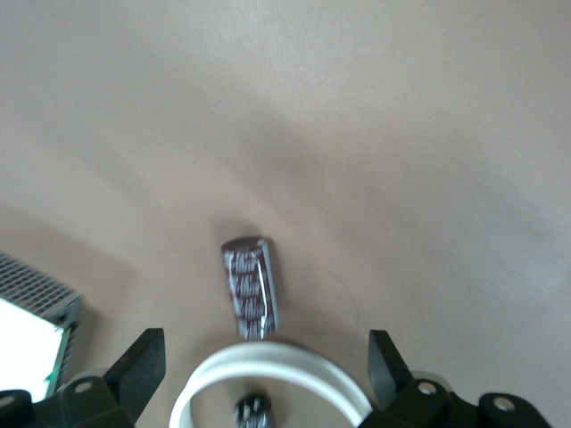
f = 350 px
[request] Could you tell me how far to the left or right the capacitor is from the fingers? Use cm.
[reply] 1.4 cm to the left
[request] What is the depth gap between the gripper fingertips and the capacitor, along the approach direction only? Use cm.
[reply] about 5.4 cm
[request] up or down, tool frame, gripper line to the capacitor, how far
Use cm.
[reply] 1.5 cm up
